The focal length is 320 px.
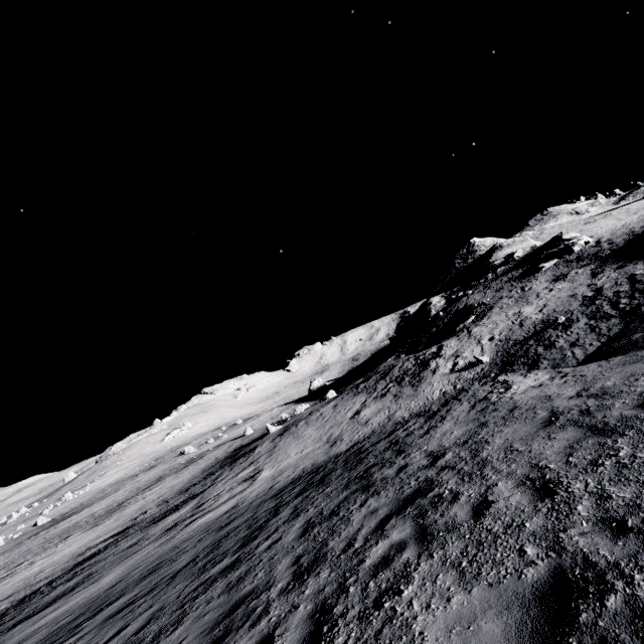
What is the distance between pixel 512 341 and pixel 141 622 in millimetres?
21820

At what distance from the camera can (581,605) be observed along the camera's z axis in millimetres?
3152

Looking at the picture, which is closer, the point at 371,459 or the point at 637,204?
the point at 371,459

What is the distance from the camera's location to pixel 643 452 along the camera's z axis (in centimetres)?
501

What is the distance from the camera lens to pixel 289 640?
182 inches

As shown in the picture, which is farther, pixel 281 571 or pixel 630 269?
pixel 630 269

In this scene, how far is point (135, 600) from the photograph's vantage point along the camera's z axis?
969 centimetres

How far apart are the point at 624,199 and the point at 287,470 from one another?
7500 centimetres

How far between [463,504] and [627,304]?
16310 millimetres

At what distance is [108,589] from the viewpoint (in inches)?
489

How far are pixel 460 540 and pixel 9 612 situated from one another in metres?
23.6

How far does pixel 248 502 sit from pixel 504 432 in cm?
1252

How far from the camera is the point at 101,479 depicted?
76.0m

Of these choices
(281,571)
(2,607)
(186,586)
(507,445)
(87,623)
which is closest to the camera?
(281,571)

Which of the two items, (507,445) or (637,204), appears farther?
(637,204)

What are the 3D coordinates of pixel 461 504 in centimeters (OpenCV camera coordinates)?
(260, 341, 601)

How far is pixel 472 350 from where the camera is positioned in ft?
75.4

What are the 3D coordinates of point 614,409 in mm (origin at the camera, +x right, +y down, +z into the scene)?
(6277, 1869, 6914)

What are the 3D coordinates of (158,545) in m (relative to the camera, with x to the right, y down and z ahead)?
(-7.99, 10.95, 15.74)

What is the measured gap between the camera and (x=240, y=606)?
630 centimetres

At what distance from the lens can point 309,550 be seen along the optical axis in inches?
283

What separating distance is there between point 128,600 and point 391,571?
32.4ft

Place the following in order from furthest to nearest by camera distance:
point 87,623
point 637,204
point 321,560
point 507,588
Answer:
point 637,204
point 87,623
point 321,560
point 507,588
